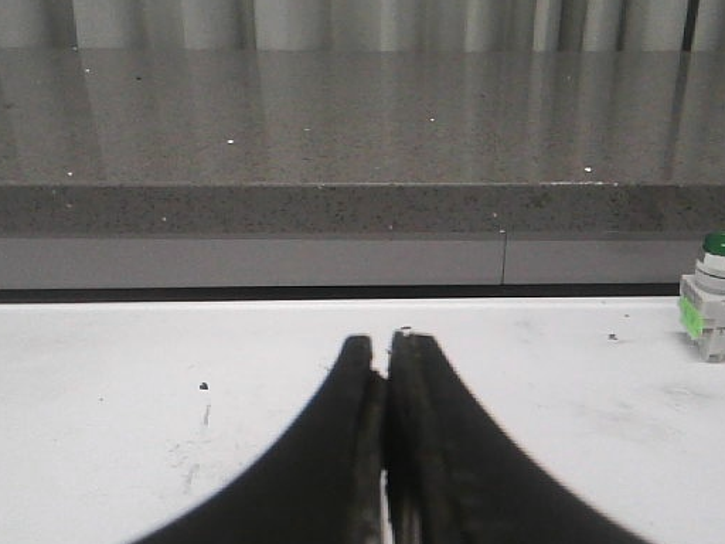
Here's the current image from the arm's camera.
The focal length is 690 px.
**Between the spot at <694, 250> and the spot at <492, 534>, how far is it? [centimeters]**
That's roughly 51.8 cm.

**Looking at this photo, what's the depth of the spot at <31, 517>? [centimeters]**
Approximately 35.0 cm.

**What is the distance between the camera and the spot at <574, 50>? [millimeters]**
Its depth is about 1082 mm.

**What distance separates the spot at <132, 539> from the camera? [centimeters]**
About 34.4 cm from the camera.

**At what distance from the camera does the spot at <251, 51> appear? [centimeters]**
106.2 cm.

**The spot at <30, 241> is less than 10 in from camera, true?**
No

